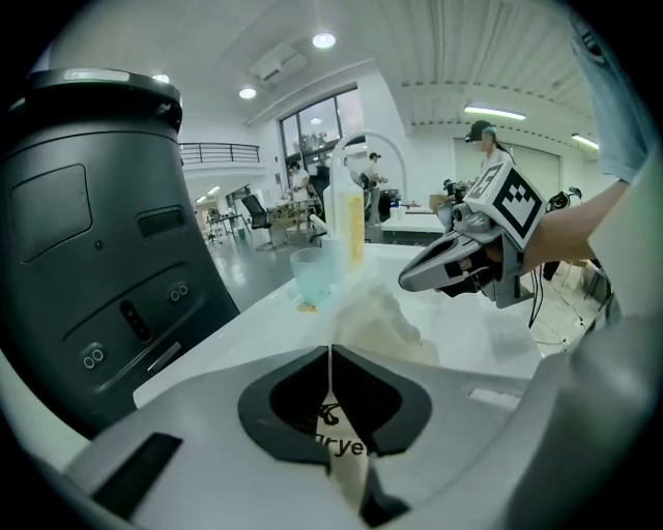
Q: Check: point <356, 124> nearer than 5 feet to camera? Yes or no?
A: No
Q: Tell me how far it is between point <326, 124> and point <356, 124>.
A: 3.3 feet
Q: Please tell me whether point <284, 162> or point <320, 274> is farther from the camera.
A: Point <284, 162>
